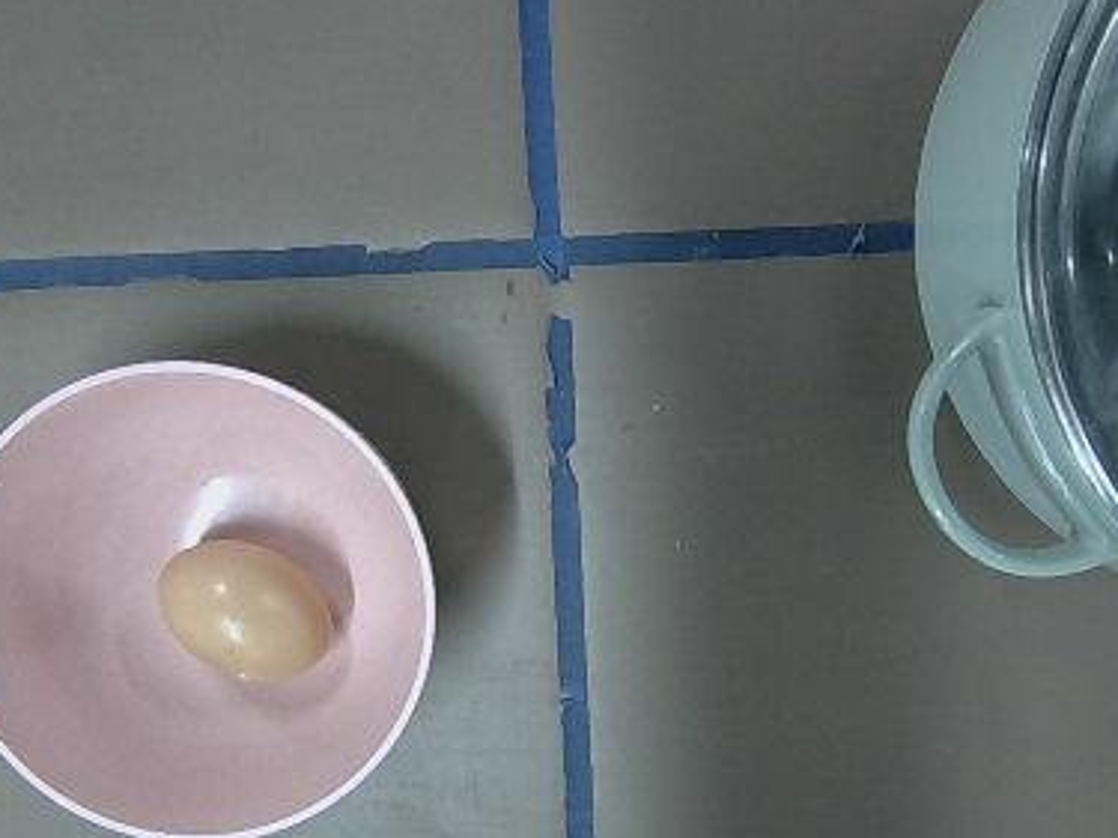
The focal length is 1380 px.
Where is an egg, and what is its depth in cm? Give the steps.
Pixel: (245, 609)
Opposite edges: (189, 549), (309, 670)
Apparent span = sqrt((309 - 189)^2 + (670 - 549)^2) = 170 px
True span ≈ 5.6 cm
Distance from the camera = focal length * true span / apparent span = 1380 * 5.6 / 170 = 45.5 cm
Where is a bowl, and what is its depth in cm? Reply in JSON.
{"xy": [46, 714], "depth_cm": 44.2}
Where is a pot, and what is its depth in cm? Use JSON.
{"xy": [985, 135], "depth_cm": 37.6}
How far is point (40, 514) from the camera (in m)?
0.45
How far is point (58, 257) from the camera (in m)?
0.47
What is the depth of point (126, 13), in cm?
45.8
